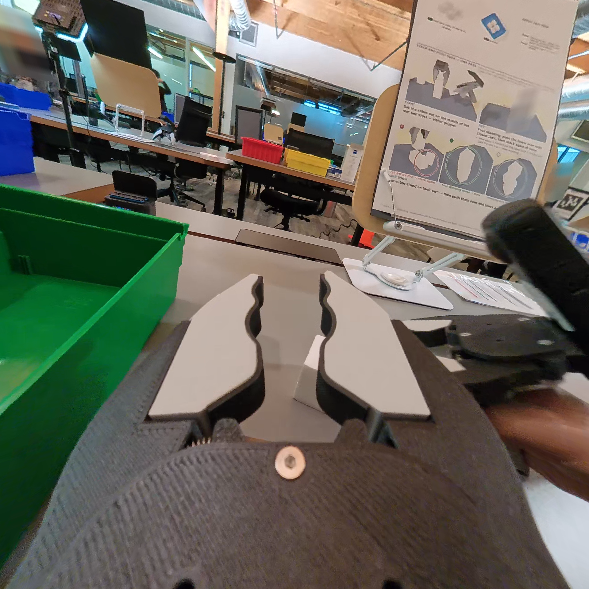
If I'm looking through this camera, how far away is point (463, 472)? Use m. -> Approximately 0.052 meters
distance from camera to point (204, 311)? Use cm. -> Approximately 9.8 centimeters
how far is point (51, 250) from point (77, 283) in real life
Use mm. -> Approximately 45 millimeters
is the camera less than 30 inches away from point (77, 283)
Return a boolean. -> True
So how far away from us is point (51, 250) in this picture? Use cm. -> Approximately 29.4 centimeters
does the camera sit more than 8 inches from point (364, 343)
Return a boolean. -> False
